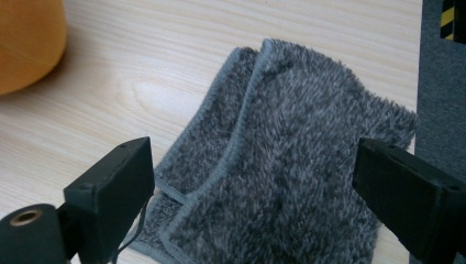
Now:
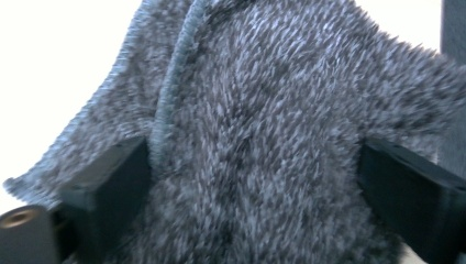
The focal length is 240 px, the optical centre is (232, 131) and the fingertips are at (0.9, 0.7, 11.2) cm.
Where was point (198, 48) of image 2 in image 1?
[257, 95]
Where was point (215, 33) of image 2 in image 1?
[267, 86]
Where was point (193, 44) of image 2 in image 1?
[255, 92]
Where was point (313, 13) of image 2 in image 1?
[327, 76]
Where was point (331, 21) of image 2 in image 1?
[338, 81]
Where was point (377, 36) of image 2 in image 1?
[363, 92]
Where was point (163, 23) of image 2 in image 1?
[234, 80]
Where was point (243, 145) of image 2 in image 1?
[287, 152]
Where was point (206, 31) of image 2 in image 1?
[261, 84]
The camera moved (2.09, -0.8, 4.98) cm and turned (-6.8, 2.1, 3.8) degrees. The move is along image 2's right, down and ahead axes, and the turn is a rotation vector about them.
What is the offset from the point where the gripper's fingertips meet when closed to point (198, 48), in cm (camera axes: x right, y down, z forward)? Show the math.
In image 1: (257, 95)
Lens distortion: small
Corrected for the turn = (257, 95) rotated by (6.8, -2.1, -3.8) degrees = (245, 64)
Disparity in x = 245 - 198 = 47 px
Pixels from centre = 245 - 232 = 13 px
Depth = (focal length · move right - pixels from centre · move ahead) / disparity = (240 · 2.09 - 13 · 4.98) / 47 = (501.6 - 64.74) / 47 = 436.86 / 47 = 9.3 cm
Right of the camera = (x - centre x) · depth / focal length = (198 - 232) · 9.3 / 240 = -1.3 cm
Down from the camera = (y - centre y) · depth / focal length = (48 - 131) · 9.3 / 240 = -3.2 cm
From the fingertips = (right, down, depth) - fingertips = (-1.3, -3.2, 9.3) - (0.9, 0.7, 11.2) = (-2.2, -3.9, -1.9) cm
Between the fingers? no
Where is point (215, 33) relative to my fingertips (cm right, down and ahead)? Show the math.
In image 1: (267, 86)
Lens distortion: small
Corrected for the turn = (267, 86) rotated by (6.8, -2.1, -3.8) degrees = (255, 54)
Disparity in x = 255 - 215 = 40 px
Pixels from centre = 255 - 232 = 23 px
Depth = (focal length · move right - pixels from centre · move ahead) / disparity = (240 · 2.09 - 23 · 4.98) / 40 = (501.6 - 114.54) / 40 = 387.06 / 40 = 9.7 cm
Right of the camera = (x - centre x) · depth / focal length = (215 - 232) · 9.7 / 240 = -0.7 cm
Down from the camera = (y - centre y) · depth / focal length = (33 - 131) · 9.7 / 240 = -4.0 cm
From the fingertips = (right, down, depth) - fingertips = (-0.7, -4.0, 9.7) - (0.9, 0.7, 11.2) = (-1.6, -4.7, -1.5) cm
Between the fingers? no
